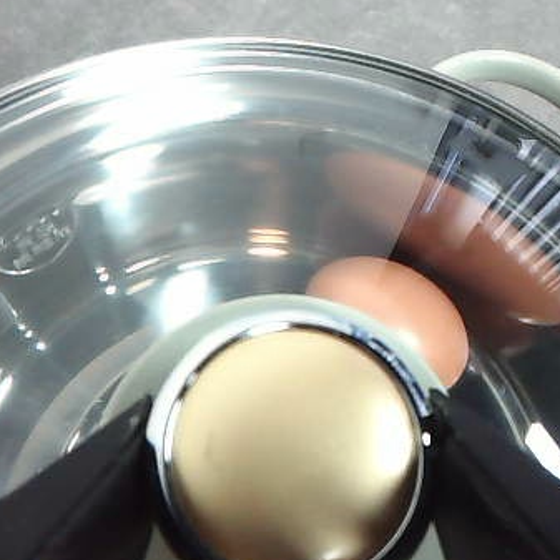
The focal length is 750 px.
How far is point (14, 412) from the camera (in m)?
0.233
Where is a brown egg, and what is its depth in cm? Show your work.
Position in the image: (402, 308)
Opposite edges: (334, 262), (467, 353)
Size in the image = sqrt((467 - 334)^2 + (353 - 262)^2) = 161 px
Real size: about 5.4 cm
Depth = focal length * real size / size in the image = 750 * 5.4 / 161 = 25.2 cm
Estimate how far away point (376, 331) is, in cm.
13.0
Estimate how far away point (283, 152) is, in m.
0.222
